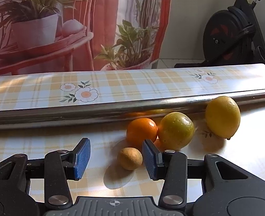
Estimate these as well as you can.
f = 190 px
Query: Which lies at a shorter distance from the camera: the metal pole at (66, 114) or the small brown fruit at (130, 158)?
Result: the small brown fruit
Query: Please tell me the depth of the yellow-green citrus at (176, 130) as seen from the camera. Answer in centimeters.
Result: about 23cm
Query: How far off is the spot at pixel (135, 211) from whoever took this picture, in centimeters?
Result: about 6cm
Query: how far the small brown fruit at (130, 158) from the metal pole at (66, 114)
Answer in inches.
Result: about 4in
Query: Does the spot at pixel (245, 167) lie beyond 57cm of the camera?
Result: no
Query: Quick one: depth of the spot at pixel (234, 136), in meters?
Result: about 0.28m
